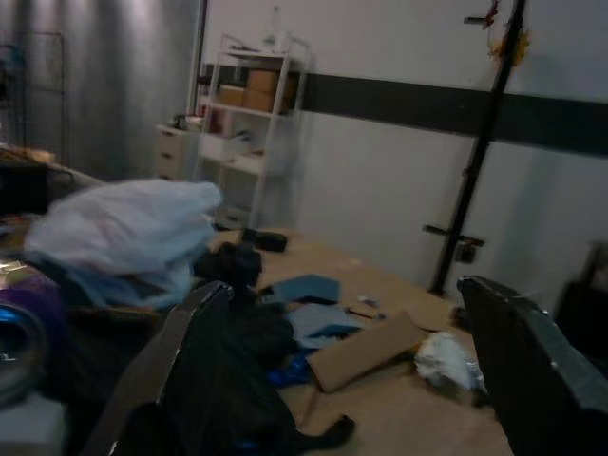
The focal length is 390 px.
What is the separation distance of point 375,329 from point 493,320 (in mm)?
341

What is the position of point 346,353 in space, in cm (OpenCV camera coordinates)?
(3.9, 12.5, 38.0)

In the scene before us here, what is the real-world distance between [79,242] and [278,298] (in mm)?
202

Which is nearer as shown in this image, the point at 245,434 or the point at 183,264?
the point at 245,434

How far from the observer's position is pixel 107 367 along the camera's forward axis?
9.05 inches

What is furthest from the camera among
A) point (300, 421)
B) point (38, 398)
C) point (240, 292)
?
point (240, 292)

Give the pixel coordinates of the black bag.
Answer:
(229, 380)

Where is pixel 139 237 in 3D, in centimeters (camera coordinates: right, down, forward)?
(-14.7, 1.0, 33.9)

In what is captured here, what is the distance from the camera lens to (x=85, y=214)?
14.12 inches

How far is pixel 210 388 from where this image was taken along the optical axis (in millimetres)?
85

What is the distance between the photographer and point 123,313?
0.282 m

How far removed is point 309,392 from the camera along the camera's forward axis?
344 millimetres

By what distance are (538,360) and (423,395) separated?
328 millimetres

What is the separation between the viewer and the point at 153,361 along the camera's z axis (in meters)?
0.070

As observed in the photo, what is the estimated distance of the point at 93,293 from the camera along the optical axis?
12.89 inches

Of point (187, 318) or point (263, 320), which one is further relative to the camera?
point (263, 320)

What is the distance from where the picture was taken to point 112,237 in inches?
13.24

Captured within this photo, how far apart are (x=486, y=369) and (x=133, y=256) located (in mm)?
309
